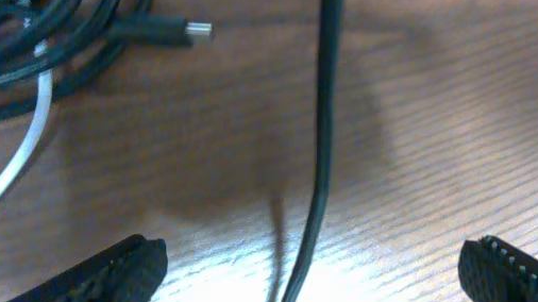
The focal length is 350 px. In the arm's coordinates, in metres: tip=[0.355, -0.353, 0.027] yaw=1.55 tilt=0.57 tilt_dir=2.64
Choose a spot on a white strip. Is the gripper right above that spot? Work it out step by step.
White strip: pixel (1, 183)
Spot straight below the gripper: (286, 229)
Offset right in the picture ≈ -0.085 m
Offset up in the picture ≈ 0.018 m
Picture right, in the arm's axes = (cos(yaw), sin(yaw)) = (cos(1.55), sin(1.55)) = (0.021, 1.000)
Picture up, in the arm's axes = (-sin(yaw), cos(yaw)) = (-1.000, 0.021)
Move = offset right × picture right + offset up × picture up = -0.085 × (0.021, 1.000) + 0.018 × (-1.000, 0.021) = (-0.020, -0.085) m
New position = tip + move = (0.355, -0.353) + (-0.020, -0.085) = (0.335, -0.438) m
Length of the move = √((-0.020)² + (-0.085)²) = 0.087 m
Lined up (within 0.02 m)? 0.087 ≥ 0.02, so no
